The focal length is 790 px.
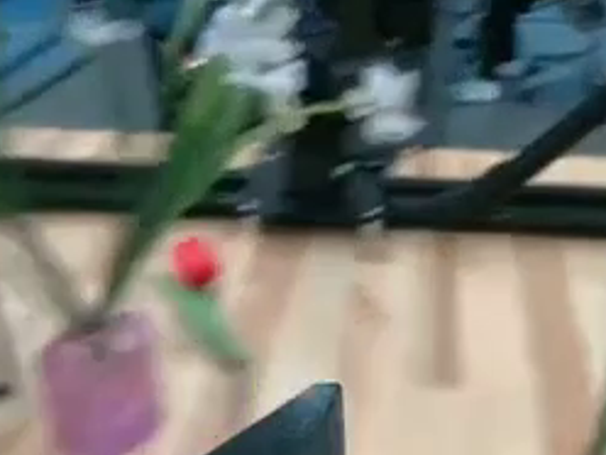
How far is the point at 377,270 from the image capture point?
655 mm

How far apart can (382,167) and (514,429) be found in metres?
0.335

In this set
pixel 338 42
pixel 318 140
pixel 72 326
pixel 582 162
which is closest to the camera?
pixel 72 326

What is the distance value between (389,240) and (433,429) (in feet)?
0.801

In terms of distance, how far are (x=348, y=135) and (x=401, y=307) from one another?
170mm

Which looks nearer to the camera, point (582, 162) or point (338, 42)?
point (338, 42)

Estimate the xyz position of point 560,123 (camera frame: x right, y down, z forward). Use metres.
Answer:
(0.221, -0.090, 0.660)

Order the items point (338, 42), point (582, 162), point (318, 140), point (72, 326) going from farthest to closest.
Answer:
point (582, 162) > point (318, 140) > point (338, 42) > point (72, 326)

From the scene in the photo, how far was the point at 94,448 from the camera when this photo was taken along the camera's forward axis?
1.546ft

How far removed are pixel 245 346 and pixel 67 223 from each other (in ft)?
0.826

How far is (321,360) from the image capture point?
0.555 meters

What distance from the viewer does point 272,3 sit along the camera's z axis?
0.394 m

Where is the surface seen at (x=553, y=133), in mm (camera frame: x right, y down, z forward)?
(216, -82, 665)

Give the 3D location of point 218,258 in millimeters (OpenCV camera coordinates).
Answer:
(-67, 26, 684)

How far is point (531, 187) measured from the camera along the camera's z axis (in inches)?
29.18

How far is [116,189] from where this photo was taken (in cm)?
77.2

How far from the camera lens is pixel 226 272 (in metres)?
0.659

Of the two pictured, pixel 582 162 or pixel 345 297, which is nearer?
pixel 345 297

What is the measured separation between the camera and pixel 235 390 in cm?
53.0

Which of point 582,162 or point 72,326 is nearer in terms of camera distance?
point 72,326

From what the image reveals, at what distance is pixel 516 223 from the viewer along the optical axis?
697 millimetres

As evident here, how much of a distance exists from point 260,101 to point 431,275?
30.5 cm

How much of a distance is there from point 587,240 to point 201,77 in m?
0.426
